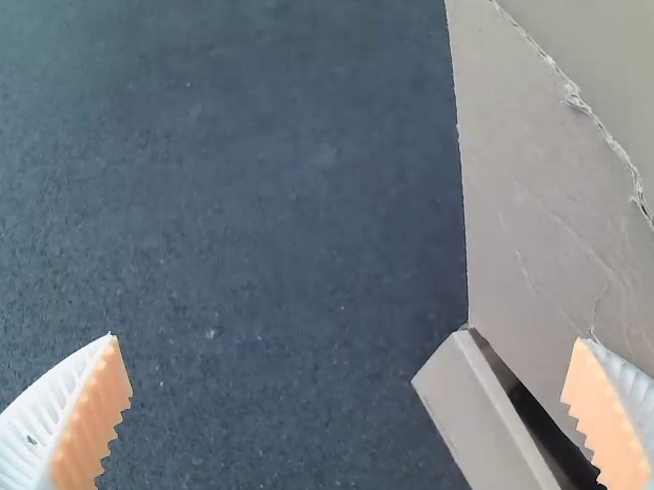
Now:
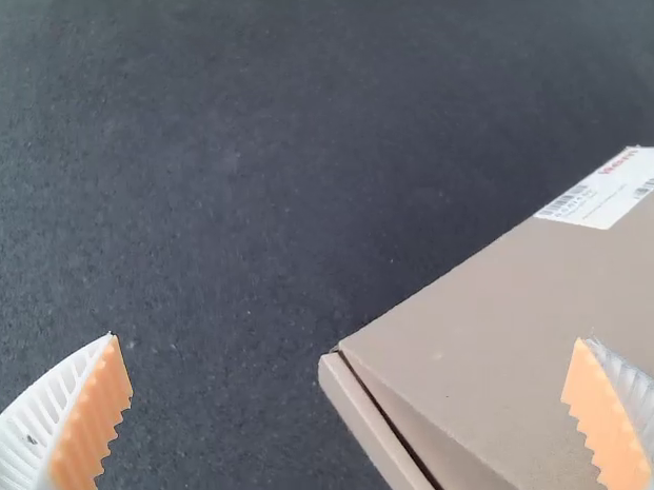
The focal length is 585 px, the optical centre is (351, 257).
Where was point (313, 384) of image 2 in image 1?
[405, 384]
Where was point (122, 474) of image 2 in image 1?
[189, 471]
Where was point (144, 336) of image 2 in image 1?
[227, 325]
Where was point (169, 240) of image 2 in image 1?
[259, 229]
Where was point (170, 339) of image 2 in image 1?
[255, 331]
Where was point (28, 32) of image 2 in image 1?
[103, 8]
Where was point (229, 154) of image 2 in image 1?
[324, 149]
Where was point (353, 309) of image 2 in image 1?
[447, 312]
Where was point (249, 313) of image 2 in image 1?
[342, 309]
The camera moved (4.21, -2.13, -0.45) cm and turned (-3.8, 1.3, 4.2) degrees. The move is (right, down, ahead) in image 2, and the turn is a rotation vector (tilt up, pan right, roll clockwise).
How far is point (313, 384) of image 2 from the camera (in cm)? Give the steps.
Same point in image 1: (405, 384)
Lens distortion: small
Without the rotation = (405, 384) rotated by (3.8, -1.3, -4.2) degrees = (399, 340)
Disparity in x = 399 - 313 = 86 px
Pixels from centre = 399 - 351 = 48 px
Depth = (focal length * move right - pixels from centre * move ahead) / disparity = (585 * 4.21 - 48 * (-0.45)) / 86 = (2462.85 - (-21.6)) / 86 = 2484.45 / 86 = 28.9 cm
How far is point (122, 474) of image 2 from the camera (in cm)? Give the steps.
Same point in image 1: (189, 471)
Lens distortion: too large to triangulate
Depth by eye: about 25.6 cm
